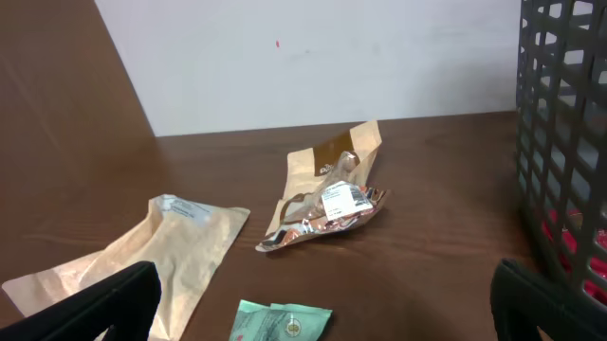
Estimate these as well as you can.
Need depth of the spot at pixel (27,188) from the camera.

48.0 cm

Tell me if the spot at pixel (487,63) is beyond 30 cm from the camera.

yes

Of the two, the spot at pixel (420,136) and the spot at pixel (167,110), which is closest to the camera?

the spot at pixel (420,136)

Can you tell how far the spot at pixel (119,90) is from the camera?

64.4 cm

